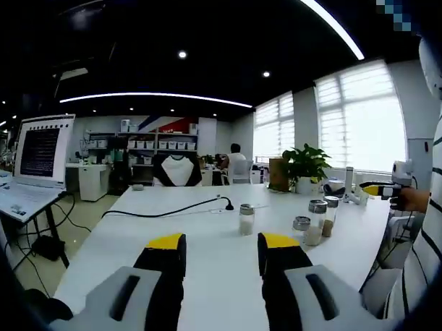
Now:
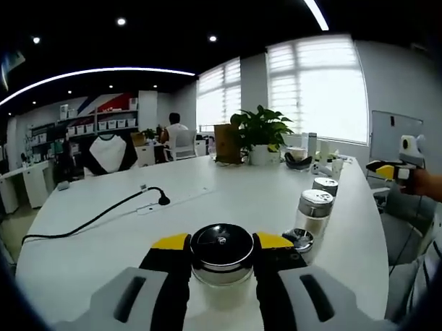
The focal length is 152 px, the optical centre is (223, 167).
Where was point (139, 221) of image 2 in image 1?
[212, 216]
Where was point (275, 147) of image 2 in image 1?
[317, 179]
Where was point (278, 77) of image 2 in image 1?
[326, 111]
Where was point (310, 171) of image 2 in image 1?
[343, 200]
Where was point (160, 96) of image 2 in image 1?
[219, 124]
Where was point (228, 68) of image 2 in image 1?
[282, 102]
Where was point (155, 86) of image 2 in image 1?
[214, 114]
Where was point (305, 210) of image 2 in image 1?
[311, 208]
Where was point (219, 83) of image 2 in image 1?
[274, 116]
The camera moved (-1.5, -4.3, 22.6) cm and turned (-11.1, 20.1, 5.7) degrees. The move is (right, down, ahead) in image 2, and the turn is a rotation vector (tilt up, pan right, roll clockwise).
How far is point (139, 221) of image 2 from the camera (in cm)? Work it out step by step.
Match in image 1: (212, 216)
Lens distortion: too large to triangulate
Depth ≈ 32.3 cm
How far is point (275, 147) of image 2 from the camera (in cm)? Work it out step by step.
Match in image 1: (317, 179)
Lens distortion: too large to triangulate
Depth ≈ 86.6 cm
